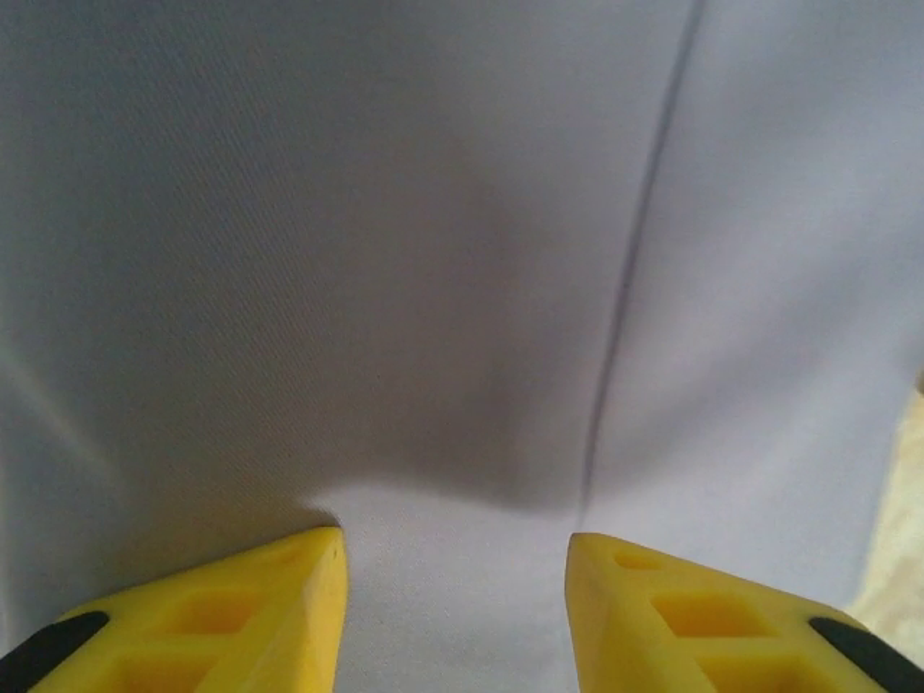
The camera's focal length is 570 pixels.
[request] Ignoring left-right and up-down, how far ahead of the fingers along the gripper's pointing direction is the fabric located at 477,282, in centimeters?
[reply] approximately 2.8 cm
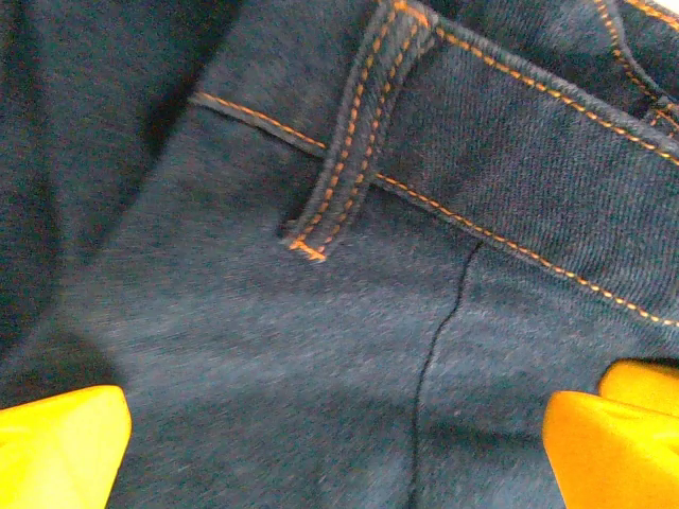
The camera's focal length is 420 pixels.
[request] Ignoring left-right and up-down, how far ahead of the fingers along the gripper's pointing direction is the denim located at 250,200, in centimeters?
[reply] approximately 3.7 cm
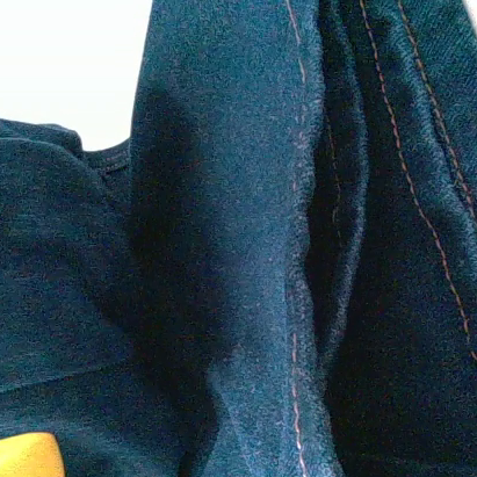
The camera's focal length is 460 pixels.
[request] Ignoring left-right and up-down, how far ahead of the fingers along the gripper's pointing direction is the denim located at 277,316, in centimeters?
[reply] approximately 2.4 cm
